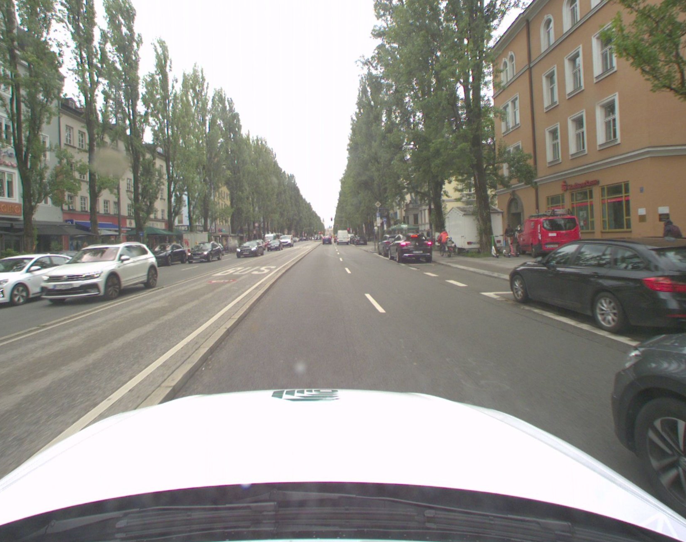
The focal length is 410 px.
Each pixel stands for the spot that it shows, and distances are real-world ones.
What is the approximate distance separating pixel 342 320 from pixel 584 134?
24.7 metres

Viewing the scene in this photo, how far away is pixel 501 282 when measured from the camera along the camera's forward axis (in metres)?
13.0

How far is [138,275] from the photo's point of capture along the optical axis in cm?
1261

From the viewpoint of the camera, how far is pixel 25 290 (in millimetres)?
11091

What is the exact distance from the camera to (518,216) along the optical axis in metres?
35.3

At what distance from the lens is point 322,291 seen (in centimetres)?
1122

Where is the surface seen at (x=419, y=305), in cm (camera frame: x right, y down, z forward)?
(159, 71, 916)

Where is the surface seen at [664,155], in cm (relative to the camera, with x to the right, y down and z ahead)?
(1477, -540, 2027)

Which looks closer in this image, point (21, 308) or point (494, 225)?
point (21, 308)

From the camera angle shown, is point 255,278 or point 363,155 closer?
point 255,278

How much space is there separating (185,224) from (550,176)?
54.4m

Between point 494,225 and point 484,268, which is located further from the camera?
point 494,225

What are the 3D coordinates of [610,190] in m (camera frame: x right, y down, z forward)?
(14.29, -4.38, 23.44)

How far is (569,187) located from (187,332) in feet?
89.5

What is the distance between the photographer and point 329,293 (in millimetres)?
10899

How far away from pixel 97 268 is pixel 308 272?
27.0ft

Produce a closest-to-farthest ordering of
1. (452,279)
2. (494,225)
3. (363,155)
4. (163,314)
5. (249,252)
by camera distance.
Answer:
(163,314) → (452,279) → (494,225) → (249,252) → (363,155)

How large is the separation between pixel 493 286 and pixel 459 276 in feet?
8.98

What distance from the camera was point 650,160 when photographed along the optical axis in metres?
20.4

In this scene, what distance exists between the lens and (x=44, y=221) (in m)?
30.0

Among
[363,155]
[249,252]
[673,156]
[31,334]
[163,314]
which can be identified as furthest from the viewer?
[363,155]

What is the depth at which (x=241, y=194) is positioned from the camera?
6695cm

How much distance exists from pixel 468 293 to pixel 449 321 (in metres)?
3.68
